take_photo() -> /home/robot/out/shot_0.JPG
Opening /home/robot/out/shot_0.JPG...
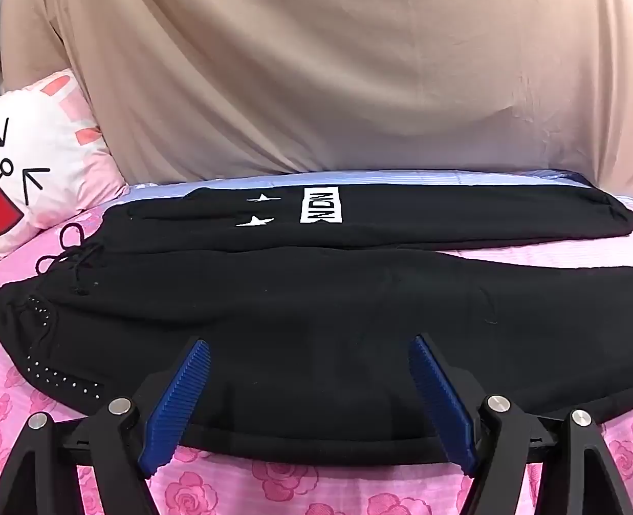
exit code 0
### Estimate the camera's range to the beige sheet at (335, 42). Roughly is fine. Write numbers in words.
Fourteen inches.

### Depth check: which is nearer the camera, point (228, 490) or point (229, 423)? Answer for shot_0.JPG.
Point (228, 490).

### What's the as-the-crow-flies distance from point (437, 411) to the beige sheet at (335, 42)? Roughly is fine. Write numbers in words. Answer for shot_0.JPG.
Eighteen inches.

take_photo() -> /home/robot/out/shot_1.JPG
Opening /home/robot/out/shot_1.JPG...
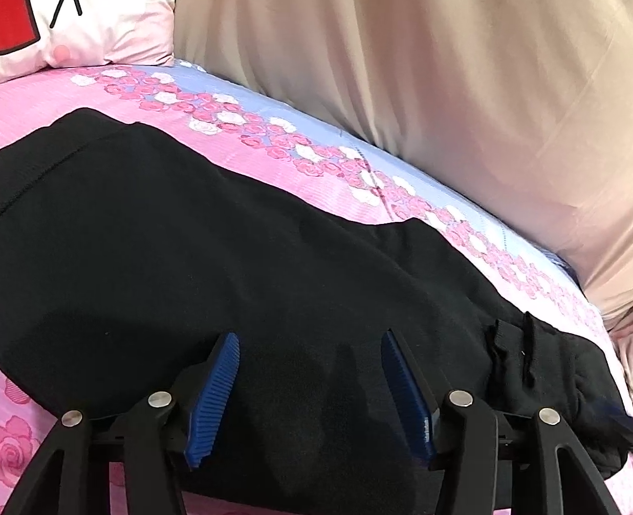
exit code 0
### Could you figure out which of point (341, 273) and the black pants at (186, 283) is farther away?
Point (341, 273).

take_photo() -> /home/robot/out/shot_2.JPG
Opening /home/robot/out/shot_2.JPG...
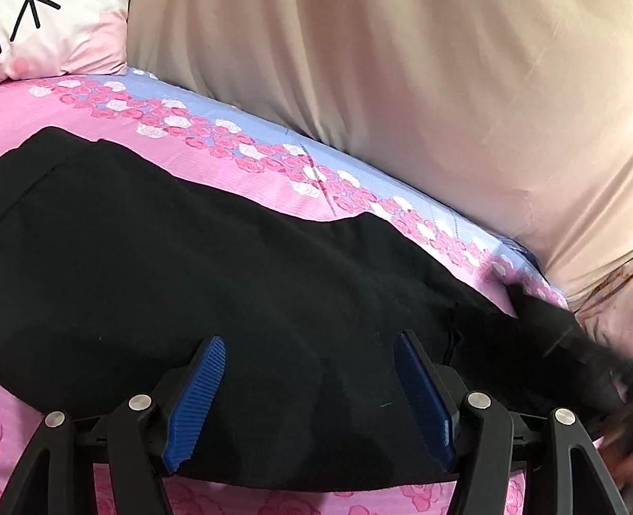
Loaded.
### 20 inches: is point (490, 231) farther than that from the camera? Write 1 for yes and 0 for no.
1

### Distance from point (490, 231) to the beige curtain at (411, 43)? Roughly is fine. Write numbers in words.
Eighteen inches.

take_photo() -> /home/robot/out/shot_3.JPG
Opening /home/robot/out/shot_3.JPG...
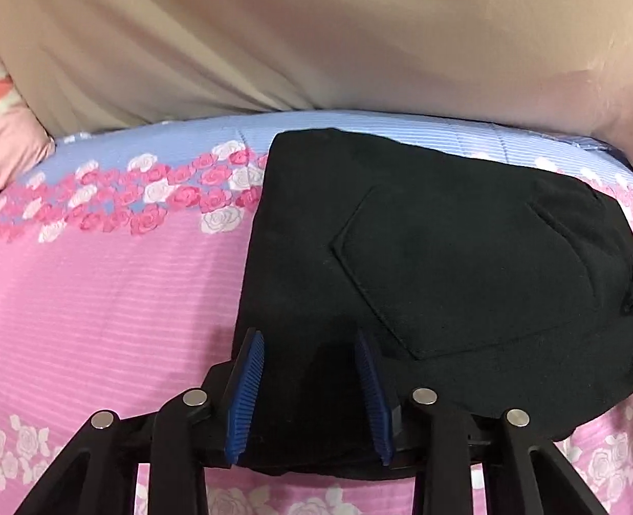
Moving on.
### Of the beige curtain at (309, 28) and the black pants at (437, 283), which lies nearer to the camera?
The black pants.

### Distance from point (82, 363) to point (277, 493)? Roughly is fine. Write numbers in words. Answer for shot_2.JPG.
Four inches.

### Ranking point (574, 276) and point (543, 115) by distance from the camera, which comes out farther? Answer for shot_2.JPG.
Point (574, 276).

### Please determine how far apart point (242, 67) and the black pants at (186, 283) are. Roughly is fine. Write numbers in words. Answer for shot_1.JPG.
Eighteen inches.

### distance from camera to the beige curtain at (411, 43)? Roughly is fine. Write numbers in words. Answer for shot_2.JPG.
Thirteen inches.

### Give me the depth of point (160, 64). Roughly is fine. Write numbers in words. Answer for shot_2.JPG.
Seventeen inches.

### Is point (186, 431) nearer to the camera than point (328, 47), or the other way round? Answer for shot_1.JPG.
Point (186, 431).

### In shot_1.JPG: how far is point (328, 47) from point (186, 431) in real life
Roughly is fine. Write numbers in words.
Nineteen inches.

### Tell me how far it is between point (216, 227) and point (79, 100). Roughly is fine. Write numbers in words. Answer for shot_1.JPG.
Eleven inches.

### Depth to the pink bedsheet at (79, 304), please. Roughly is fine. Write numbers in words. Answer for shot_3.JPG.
Seven inches.

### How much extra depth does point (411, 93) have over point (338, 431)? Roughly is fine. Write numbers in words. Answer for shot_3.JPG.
Eight inches.

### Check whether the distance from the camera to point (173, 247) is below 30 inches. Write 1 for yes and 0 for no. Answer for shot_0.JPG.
1

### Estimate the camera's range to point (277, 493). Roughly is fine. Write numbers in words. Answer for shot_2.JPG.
Five inches.

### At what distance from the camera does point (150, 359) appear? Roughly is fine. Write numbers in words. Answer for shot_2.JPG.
Four inches.

